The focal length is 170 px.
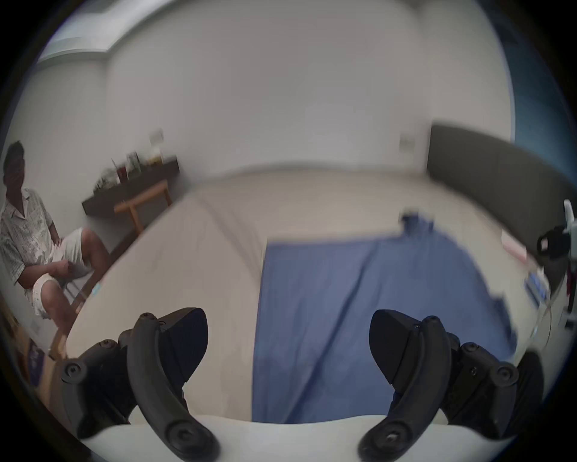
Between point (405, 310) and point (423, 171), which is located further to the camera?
point (423, 171)

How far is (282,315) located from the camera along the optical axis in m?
0.326

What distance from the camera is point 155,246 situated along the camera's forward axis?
1.821 feet

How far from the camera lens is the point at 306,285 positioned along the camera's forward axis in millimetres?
387

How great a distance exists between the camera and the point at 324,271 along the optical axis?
42.2 cm

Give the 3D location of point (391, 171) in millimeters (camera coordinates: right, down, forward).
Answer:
(902, -531, 1266)

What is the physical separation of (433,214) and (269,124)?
1213 mm

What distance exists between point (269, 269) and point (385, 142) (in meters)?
1.379

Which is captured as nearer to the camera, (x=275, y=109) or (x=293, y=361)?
(x=293, y=361)

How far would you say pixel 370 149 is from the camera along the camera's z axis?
1182mm

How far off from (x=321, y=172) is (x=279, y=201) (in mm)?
634

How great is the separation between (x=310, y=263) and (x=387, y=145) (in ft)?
4.302

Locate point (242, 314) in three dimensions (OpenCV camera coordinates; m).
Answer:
(-0.099, 0.175, 0.329)

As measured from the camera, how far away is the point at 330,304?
1.115 ft

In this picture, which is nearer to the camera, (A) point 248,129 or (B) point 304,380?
(B) point 304,380

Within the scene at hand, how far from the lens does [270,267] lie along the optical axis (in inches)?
17.49

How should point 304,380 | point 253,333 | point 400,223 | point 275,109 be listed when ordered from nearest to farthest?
point 304,380 → point 253,333 → point 400,223 → point 275,109

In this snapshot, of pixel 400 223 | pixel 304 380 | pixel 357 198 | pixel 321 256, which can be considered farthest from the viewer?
pixel 357 198

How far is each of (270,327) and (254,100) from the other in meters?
1.375

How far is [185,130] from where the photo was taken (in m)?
1.103

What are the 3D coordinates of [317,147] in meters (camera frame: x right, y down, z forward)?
(0.223, -0.651, 1.202)

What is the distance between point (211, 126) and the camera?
43.49 inches

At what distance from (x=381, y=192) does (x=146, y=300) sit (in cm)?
115.6
